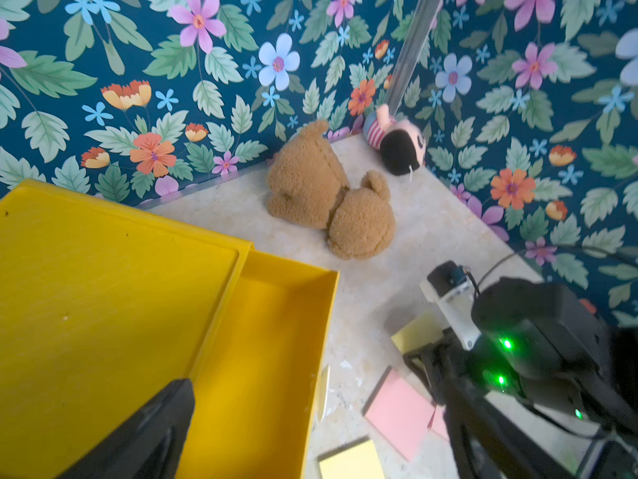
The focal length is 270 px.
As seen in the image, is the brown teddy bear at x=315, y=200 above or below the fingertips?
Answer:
Above.
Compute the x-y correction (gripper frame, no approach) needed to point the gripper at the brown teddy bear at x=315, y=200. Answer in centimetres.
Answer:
1.2 cm left / 5.6 cm down.
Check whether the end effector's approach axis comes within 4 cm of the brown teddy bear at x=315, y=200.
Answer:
No.
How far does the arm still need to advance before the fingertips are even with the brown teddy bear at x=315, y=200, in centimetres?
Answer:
About 36.4 cm.
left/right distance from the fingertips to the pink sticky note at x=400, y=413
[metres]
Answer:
0.113 m right.
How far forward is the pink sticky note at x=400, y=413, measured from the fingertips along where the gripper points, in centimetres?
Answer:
About 17.6 cm.
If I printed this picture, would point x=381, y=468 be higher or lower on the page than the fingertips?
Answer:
Lower.
